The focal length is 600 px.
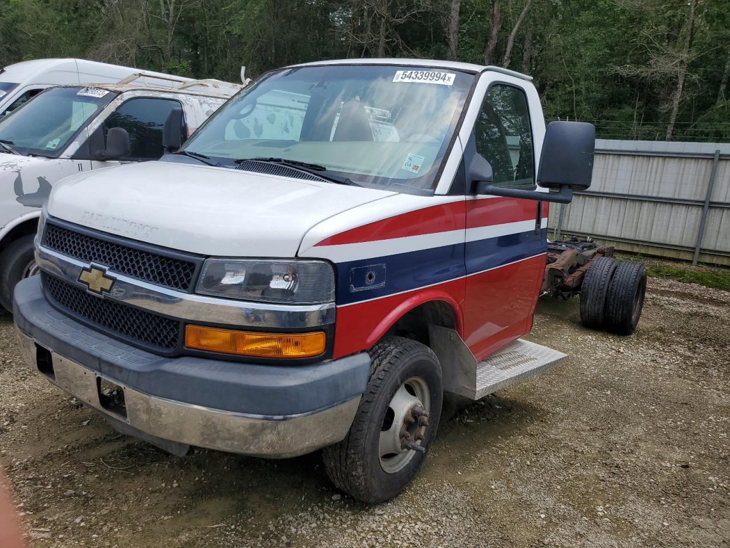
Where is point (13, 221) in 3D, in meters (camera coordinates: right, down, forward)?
(-3.03, -0.45, 5.13)

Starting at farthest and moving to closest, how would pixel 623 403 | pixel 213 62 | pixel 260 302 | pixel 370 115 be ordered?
pixel 213 62
pixel 623 403
pixel 370 115
pixel 260 302

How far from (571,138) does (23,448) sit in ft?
11.3

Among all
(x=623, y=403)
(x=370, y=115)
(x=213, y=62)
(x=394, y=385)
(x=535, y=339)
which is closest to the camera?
(x=394, y=385)

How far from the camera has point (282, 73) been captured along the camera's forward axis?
4035 mm

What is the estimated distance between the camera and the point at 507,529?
119 inches

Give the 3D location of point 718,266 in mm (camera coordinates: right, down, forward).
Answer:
(6597, -133, 11094)

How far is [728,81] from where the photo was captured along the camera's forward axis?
79.7 feet

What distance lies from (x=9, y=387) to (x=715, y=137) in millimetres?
25394

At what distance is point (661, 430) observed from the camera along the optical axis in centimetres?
436

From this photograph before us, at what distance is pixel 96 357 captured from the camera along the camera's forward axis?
2.49 meters

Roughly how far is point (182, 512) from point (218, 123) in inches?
92.6

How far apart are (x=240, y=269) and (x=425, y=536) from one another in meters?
1.61

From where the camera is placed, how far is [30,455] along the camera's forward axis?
3.32 m

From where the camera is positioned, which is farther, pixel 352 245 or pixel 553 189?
pixel 553 189

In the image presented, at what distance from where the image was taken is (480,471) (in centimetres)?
354

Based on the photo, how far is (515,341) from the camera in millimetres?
4457

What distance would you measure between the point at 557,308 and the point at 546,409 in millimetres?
3505

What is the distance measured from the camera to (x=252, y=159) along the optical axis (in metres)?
3.26

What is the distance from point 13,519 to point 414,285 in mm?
2174

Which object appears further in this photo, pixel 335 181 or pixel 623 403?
pixel 623 403

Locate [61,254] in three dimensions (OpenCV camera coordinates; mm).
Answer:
(-1437, -91, 2820)

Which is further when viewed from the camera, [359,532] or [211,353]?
[359,532]
